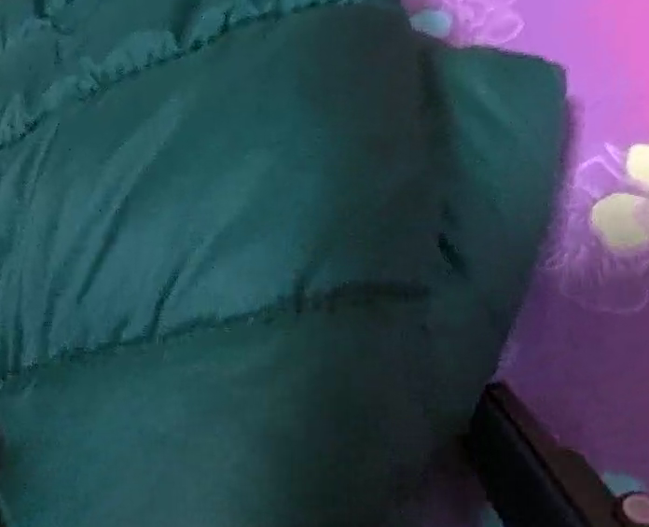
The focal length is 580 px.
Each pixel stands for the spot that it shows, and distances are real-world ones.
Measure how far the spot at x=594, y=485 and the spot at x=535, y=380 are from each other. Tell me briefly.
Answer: Approximately 0.042 meters.
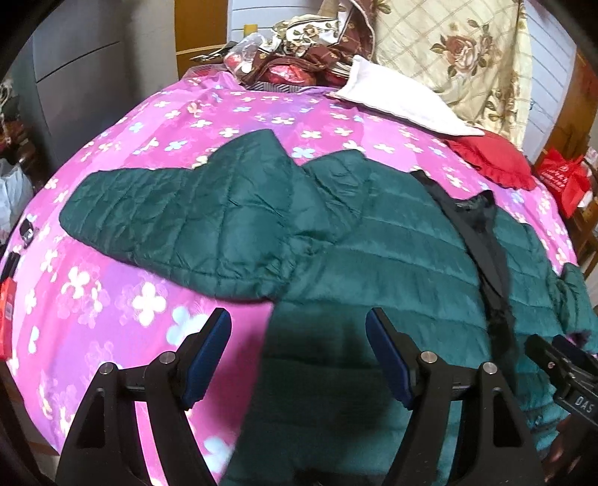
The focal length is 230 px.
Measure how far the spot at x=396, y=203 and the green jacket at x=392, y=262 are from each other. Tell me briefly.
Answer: Approximately 0.090 meters.
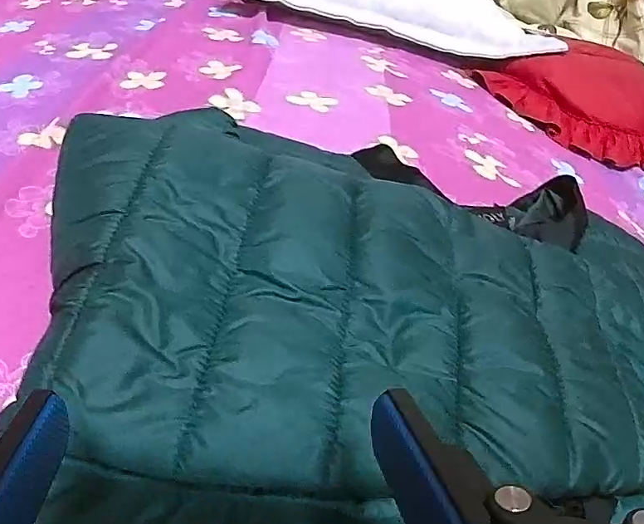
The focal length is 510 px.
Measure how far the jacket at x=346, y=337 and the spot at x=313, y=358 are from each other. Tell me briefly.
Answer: Approximately 0.020 meters.
